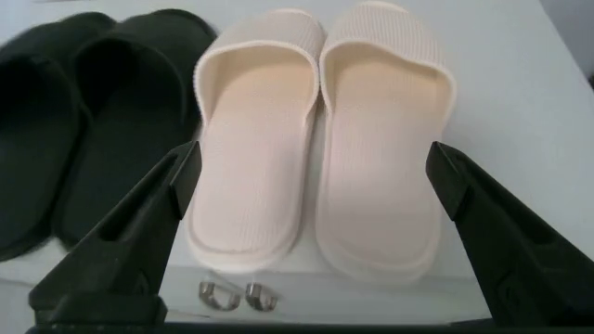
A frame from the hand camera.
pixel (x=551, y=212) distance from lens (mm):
222
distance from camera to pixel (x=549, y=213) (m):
0.222
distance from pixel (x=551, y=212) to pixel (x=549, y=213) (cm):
0.2
